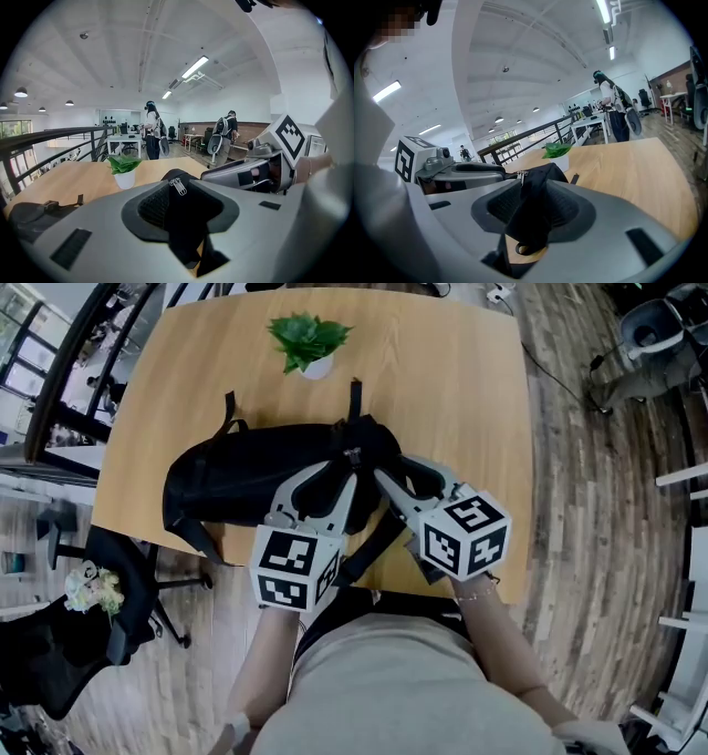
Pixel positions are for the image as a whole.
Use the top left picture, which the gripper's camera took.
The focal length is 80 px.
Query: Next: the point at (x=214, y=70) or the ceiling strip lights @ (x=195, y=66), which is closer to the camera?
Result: the ceiling strip lights @ (x=195, y=66)
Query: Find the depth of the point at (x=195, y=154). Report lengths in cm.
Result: around 336.8 cm
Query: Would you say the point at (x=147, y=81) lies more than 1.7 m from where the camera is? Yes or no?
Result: yes
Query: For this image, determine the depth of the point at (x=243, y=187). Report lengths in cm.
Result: around 9.0 cm
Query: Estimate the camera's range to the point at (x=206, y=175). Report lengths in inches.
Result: around 5.0 in
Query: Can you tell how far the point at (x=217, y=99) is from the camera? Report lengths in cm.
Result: around 300.1 cm
